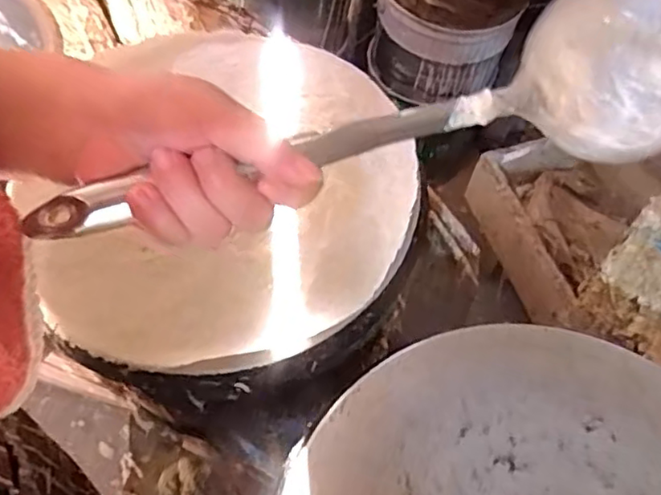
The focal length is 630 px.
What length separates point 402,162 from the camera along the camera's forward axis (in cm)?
60.0

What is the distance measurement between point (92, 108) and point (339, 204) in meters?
0.326

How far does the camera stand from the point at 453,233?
2.565 ft

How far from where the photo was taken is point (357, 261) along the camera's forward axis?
1.800 ft

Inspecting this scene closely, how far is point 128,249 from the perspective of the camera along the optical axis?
54.9 cm

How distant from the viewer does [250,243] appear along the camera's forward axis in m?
0.552

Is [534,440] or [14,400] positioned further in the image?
[534,440]

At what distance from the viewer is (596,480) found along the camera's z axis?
462 mm

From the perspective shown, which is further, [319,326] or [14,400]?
[319,326]

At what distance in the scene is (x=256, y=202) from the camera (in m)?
0.283

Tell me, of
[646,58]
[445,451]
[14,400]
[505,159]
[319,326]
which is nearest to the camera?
[14,400]

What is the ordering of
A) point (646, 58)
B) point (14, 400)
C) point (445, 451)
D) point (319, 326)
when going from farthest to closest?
point (319, 326) → point (445, 451) → point (646, 58) → point (14, 400)

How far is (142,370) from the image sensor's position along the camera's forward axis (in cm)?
51.0

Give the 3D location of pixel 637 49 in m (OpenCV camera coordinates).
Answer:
(0.163, -0.105, 0.334)

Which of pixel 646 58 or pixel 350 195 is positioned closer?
pixel 646 58

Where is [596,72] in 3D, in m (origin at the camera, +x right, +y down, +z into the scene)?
(0.145, -0.096, 0.343)

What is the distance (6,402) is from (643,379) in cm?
45.0

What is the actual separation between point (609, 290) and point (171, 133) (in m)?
0.582

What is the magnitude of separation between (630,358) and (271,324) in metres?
0.293

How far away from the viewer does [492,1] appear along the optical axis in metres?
1.089

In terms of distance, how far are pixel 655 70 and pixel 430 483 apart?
31.0 centimetres

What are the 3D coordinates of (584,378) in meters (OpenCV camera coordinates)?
(0.199, 0.102, 0.500)

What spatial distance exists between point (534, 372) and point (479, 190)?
36.29 inches
